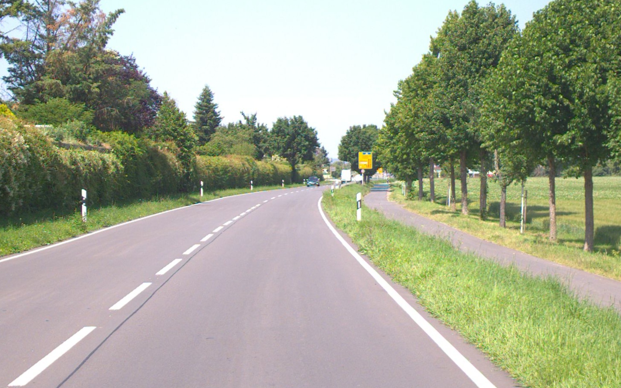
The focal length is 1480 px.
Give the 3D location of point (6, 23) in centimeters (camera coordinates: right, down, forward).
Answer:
(-1389, -770, 6711)

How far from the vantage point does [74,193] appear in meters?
48.0

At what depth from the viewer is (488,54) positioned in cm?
7536

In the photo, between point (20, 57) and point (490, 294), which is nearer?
point (490, 294)

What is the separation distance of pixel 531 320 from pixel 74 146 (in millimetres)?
38721

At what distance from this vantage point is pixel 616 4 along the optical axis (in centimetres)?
4505

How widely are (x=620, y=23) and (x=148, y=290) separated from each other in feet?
94.3

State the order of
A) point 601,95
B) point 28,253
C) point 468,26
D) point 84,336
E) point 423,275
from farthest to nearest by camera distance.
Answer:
point 468,26
point 601,95
point 28,253
point 423,275
point 84,336

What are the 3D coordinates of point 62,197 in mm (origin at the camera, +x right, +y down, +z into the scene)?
(-7924, 124, 47016)

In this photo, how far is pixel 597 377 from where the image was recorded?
32.3ft

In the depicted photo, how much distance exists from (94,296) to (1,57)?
174 feet

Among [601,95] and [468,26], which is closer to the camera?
[601,95]

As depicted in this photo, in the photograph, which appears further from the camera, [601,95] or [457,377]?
[601,95]

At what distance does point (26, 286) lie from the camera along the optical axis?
20.1 metres

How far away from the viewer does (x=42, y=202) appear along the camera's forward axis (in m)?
45.0

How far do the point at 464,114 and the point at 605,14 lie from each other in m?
30.3

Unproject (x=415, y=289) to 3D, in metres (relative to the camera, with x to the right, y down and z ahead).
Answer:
(1.39, 1.26, 19.59)

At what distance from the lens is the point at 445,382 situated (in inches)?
433

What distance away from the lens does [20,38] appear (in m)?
69.5

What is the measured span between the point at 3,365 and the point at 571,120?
3499 cm

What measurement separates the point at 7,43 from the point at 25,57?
2.69m

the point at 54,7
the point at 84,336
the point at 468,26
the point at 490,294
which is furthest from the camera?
the point at 468,26

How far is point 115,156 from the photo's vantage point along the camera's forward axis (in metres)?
57.3
